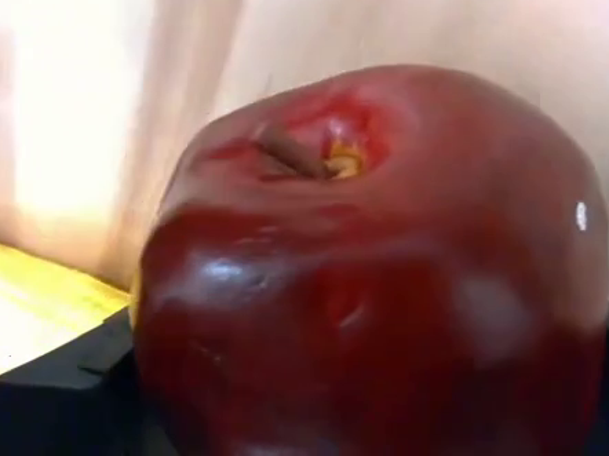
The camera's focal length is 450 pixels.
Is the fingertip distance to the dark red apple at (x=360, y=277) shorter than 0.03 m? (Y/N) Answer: N
